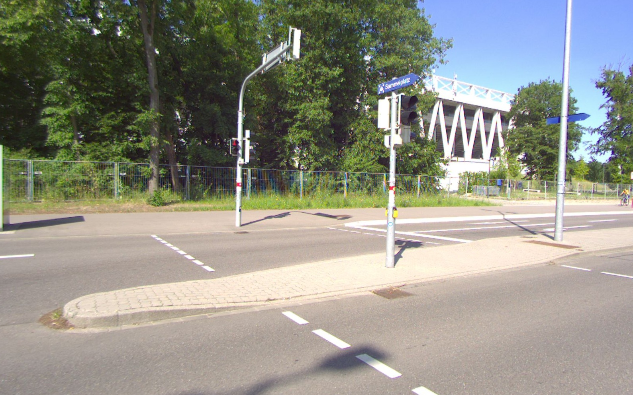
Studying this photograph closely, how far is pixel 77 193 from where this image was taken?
18866 mm

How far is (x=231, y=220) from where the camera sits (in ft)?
49.8

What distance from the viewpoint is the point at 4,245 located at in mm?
8832

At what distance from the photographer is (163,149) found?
868 inches

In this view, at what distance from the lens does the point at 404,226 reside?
15.0m

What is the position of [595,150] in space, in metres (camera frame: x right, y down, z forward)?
(45.36, -7.29, 64.72)

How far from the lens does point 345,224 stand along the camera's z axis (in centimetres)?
1547

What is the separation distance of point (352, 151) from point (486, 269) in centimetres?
2280

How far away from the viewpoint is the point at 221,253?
8.37m

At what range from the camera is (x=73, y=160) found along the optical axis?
20359 millimetres

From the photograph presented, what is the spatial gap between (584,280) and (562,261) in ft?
5.66

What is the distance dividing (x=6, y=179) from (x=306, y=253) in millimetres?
16201

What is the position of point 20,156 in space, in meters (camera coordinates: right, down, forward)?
(-14.51, -1.94, 18.81)

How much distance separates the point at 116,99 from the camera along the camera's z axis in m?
21.1

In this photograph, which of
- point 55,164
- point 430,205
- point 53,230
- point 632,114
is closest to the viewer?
point 53,230

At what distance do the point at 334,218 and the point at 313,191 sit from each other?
754 cm

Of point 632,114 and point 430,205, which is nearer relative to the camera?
point 430,205

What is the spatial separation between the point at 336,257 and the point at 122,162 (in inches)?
635

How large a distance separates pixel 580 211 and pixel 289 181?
62.5 feet

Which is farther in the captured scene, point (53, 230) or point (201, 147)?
point (201, 147)

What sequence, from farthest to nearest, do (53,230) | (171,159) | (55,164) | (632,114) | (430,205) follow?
(632,114), (430,205), (171,159), (55,164), (53,230)

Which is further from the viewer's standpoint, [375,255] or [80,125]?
[80,125]

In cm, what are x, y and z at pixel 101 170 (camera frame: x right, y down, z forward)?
(-1124, -135, 2025)
